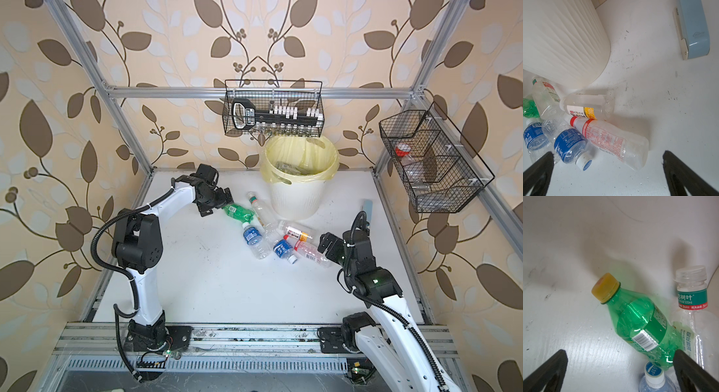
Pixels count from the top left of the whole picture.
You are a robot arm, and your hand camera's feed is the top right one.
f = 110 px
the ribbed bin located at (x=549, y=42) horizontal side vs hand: left
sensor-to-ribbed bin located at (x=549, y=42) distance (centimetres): 19.2
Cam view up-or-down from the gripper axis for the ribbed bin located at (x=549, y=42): up
